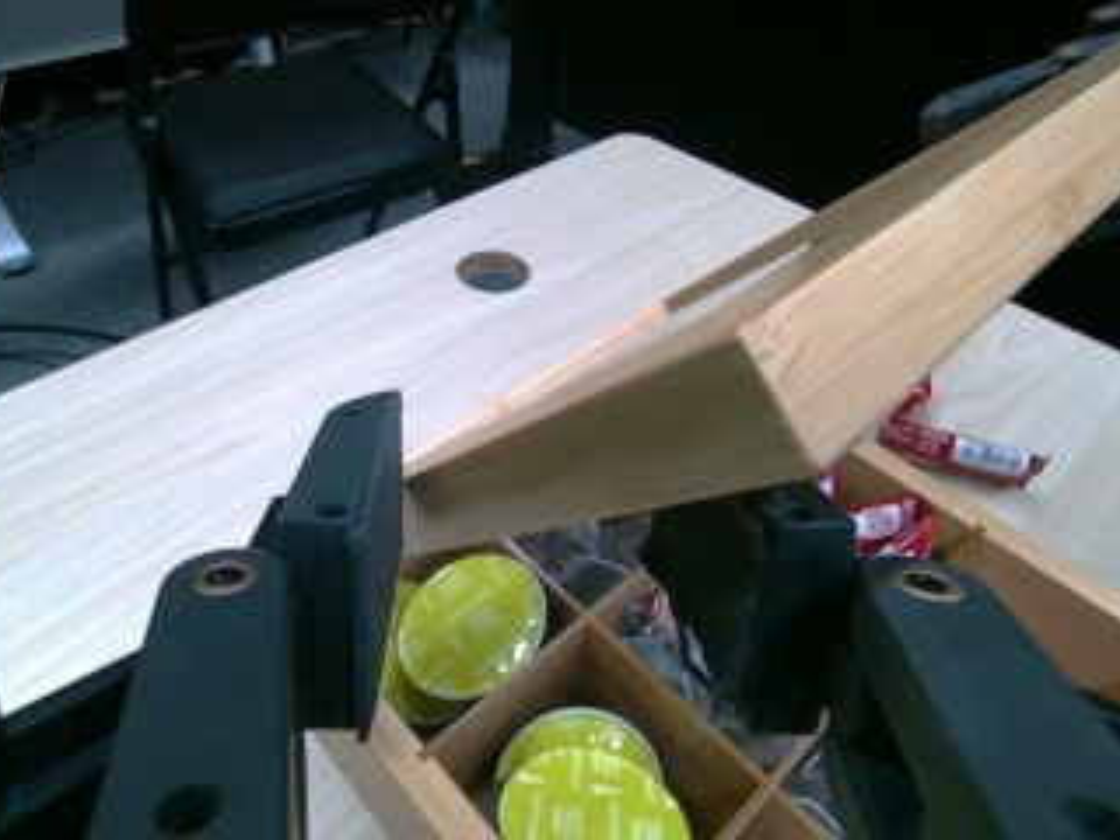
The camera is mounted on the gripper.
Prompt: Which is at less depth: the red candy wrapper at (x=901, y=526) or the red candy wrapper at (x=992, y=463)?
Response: red candy wrapper at (x=901, y=526)

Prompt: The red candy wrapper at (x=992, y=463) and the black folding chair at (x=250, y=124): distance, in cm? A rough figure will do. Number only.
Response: 105

